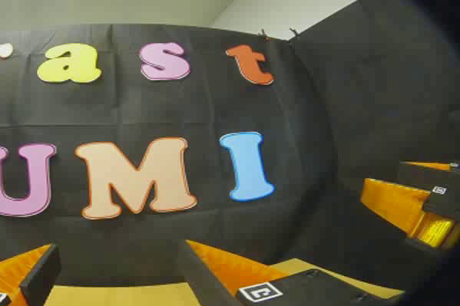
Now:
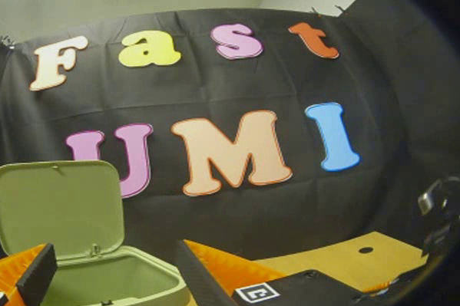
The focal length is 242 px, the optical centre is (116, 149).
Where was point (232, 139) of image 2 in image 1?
[136, 166]
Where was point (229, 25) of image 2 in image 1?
[161, 44]
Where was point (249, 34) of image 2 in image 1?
[180, 54]
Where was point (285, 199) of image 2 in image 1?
[188, 227]
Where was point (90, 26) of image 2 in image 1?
[21, 33]
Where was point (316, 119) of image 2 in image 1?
[230, 148]
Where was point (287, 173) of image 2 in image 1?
[191, 202]
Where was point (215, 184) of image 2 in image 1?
[115, 209]
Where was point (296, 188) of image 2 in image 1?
[201, 216]
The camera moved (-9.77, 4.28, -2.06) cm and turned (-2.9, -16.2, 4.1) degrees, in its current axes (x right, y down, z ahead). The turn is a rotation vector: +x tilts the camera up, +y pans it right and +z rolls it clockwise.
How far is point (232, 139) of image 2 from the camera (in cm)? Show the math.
In image 1: (136, 166)
Lens distortion: too large to triangulate
Depth by eye ≈ 70.5 cm
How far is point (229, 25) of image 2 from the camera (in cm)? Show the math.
In image 1: (161, 44)
Lens distortion: too large to triangulate
Depth by eye ≈ 82.5 cm
